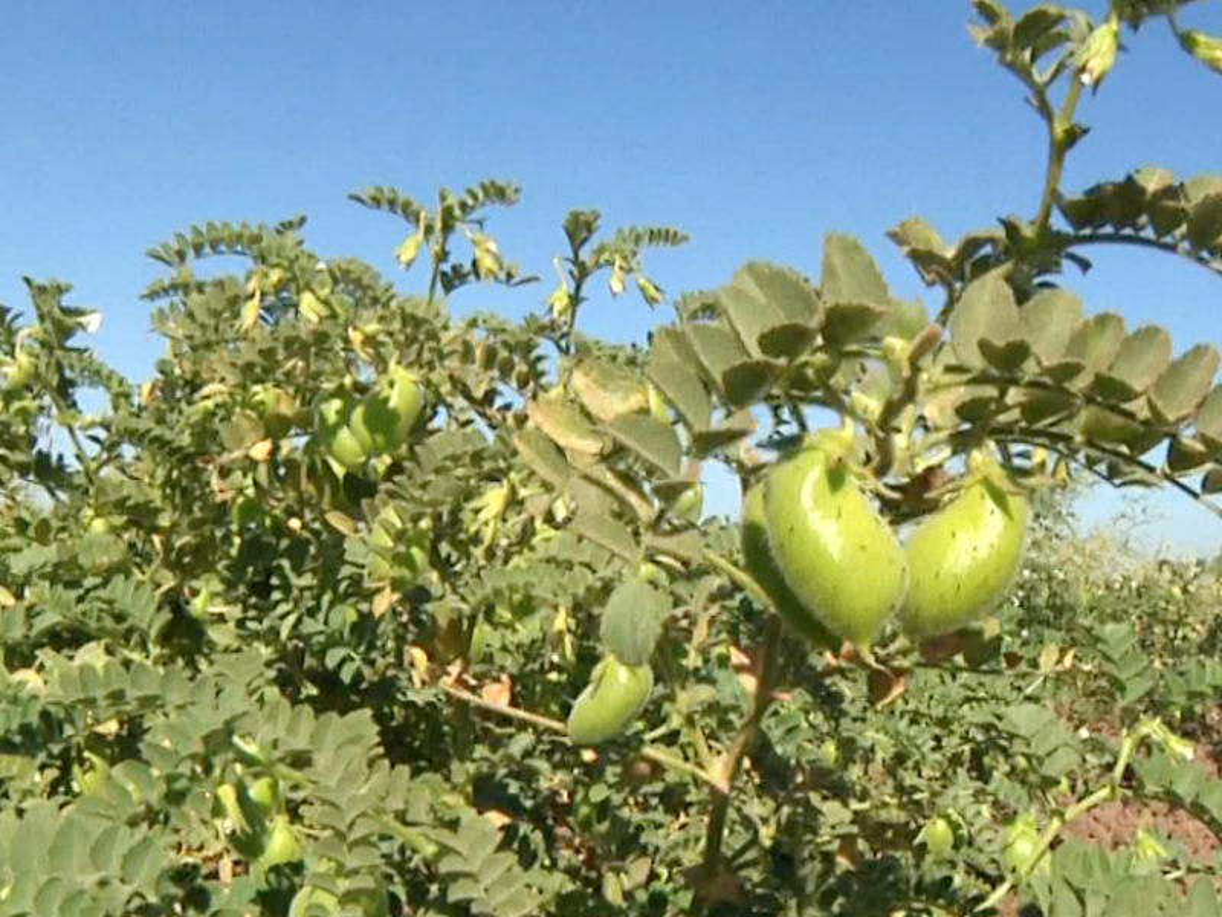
estimated depth of the thin branch located at x=741, y=746: 29 centimetres.
